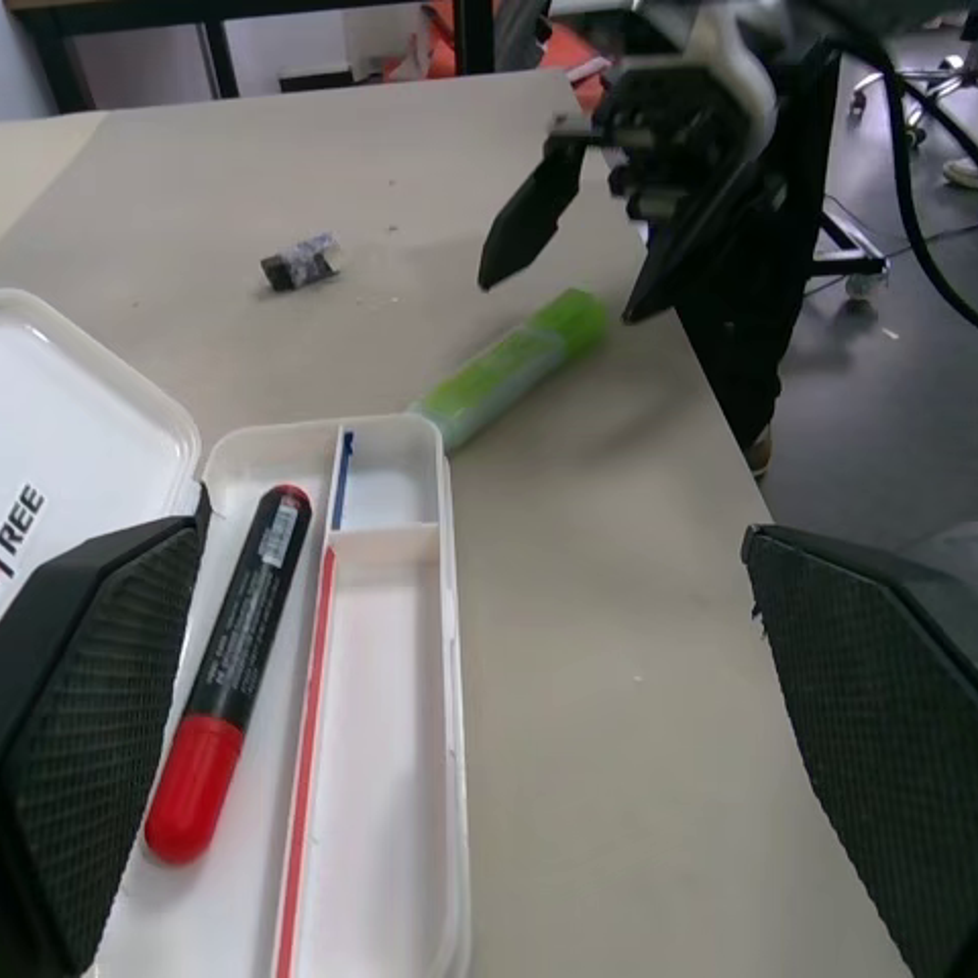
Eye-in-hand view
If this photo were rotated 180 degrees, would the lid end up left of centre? no
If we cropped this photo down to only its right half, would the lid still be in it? no
